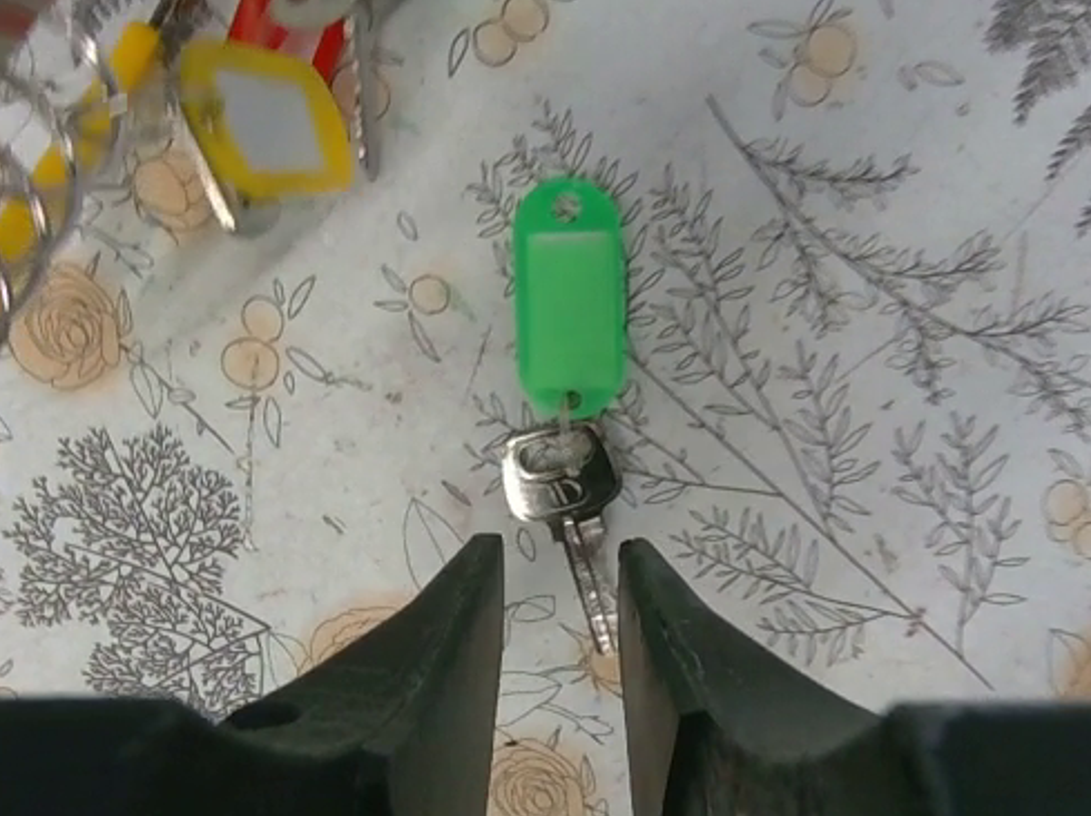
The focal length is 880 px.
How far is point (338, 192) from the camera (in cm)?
18.1
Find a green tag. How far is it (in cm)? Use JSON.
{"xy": [567, 250], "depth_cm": 17.4}
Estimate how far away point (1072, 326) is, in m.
0.177
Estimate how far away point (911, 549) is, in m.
0.186
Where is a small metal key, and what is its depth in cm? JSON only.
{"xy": [558, 469], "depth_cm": 18.6}
